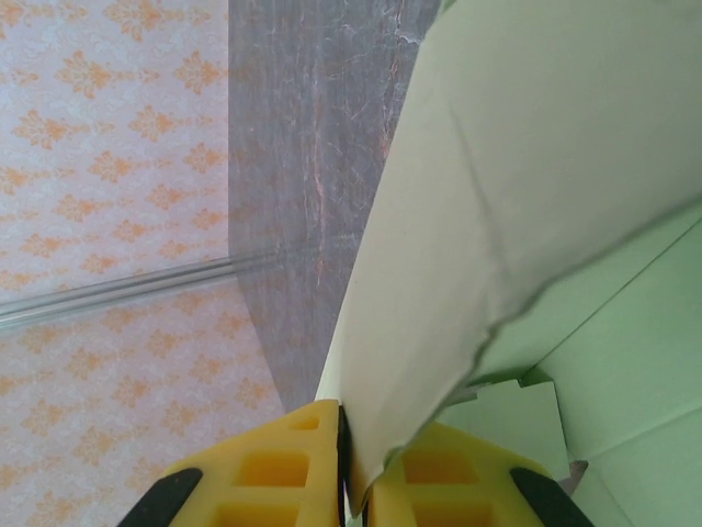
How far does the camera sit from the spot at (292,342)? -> Around 542 mm
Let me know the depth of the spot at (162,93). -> Around 538 mm
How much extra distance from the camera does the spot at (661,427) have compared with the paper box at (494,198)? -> Around 76 mm
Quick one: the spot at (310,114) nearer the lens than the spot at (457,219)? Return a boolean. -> False
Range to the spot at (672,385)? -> Around 124 mm
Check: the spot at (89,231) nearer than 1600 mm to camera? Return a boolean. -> True
